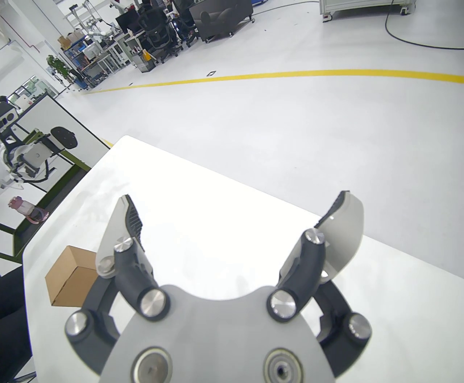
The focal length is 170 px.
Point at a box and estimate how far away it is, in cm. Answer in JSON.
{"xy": [70, 273], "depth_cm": 28.5}
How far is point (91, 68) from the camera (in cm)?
424.2
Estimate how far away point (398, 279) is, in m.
0.19
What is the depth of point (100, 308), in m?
0.06
